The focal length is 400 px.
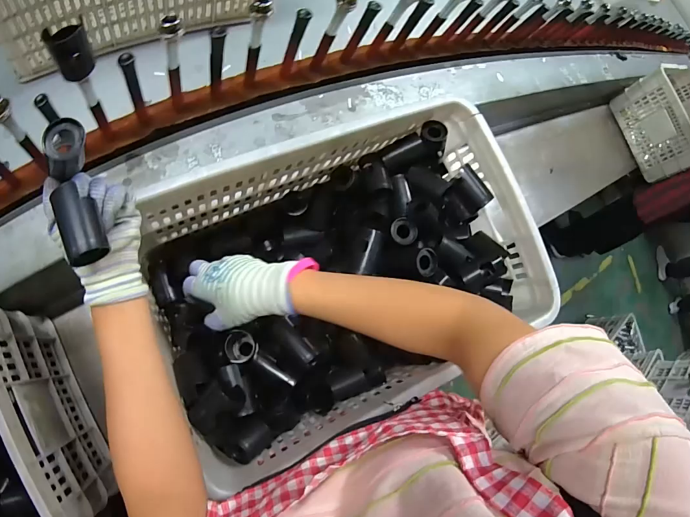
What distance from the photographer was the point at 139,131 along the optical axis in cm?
47.2

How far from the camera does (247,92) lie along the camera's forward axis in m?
0.518

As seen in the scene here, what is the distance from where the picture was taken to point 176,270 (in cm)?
55.1

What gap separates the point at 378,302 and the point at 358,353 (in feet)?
0.551

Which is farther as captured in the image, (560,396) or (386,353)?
(386,353)

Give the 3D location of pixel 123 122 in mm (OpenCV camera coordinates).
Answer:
(-293, -186, 452)

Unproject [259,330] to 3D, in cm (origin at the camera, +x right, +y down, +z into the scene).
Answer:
(-12.0, 10.1, 54.6)

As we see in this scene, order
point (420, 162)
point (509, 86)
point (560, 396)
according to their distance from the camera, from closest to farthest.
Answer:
1. point (560, 396)
2. point (420, 162)
3. point (509, 86)

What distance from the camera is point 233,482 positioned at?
0.371 metres

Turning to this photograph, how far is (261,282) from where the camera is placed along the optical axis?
415 mm

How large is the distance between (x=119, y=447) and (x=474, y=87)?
2.565 feet

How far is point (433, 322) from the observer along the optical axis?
376mm

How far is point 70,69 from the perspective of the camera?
30.1 cm

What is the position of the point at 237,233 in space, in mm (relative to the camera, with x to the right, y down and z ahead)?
(-165, -39, 600)

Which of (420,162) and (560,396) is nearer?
(560,396)

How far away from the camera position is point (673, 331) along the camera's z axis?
2072 mm

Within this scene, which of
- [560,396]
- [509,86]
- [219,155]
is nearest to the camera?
[560,396]

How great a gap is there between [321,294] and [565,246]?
71.09 inches

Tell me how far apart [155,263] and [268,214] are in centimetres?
19.2

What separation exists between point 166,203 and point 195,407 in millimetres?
241

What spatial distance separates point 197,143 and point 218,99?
0.069m

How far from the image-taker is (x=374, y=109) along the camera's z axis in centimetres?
59.7

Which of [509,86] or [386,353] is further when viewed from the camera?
[509,86]
